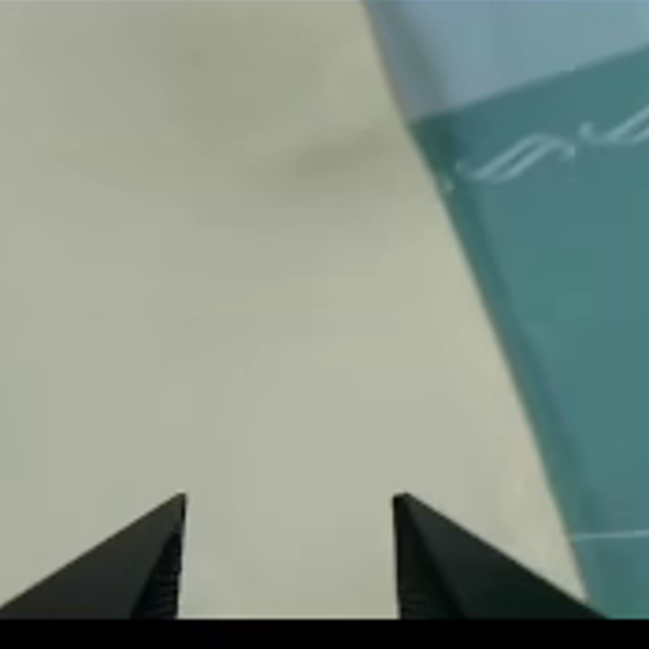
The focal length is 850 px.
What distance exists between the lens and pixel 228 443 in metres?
0.309

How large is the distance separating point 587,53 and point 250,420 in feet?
0.524

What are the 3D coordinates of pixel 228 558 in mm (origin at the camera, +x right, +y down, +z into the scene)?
(-37, 89, 320)

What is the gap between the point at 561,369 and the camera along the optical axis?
0.834ft

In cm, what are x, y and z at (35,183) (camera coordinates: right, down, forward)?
(-10.9, -5.3, 31.8)

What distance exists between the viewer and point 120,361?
0.321 m

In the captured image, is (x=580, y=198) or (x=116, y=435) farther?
(x=116, y=435)

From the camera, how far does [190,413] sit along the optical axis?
313 millimetres

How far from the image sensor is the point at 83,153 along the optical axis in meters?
0.306

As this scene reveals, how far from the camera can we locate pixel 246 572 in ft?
1.043

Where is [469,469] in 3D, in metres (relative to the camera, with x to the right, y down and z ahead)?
(0.046, 0.046, 0.273)

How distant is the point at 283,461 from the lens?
0.987ft

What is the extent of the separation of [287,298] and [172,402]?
0.214 feet

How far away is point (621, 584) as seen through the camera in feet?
0.860

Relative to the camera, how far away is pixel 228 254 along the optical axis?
0.292 m

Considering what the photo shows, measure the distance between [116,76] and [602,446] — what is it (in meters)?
0.200

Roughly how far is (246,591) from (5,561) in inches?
4.84

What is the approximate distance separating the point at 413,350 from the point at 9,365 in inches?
6.82

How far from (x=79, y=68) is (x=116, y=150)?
0.031 m
